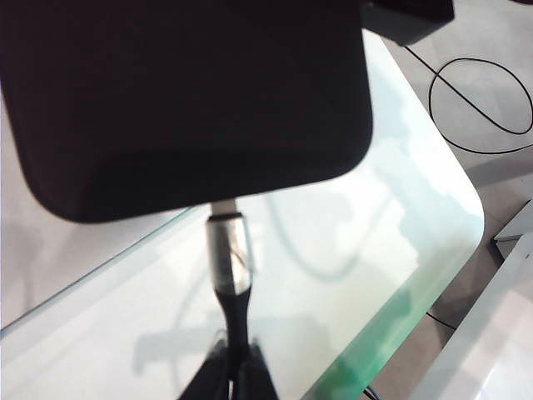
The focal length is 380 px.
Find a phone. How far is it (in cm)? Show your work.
Location: (184, 100)
Endpoints: (8, 111), (371, 111)
Span in the image = 371 - 8 = 363 px
True span ~ 7.5 cm
Depth = focal length * true span / span in the image = 380 * 7.5 / 363 = 7.9 cm
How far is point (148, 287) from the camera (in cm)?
24.3
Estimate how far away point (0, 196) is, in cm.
20.4
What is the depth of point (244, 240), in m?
0.095
